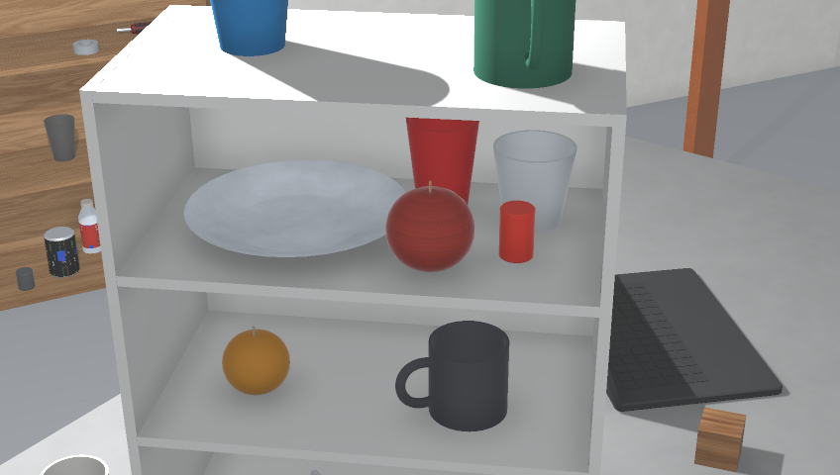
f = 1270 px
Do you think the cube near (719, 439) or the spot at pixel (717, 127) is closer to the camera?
cube near (719, 439)
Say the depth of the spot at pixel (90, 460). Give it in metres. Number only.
1.32
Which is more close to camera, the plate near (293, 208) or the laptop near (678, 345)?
plate
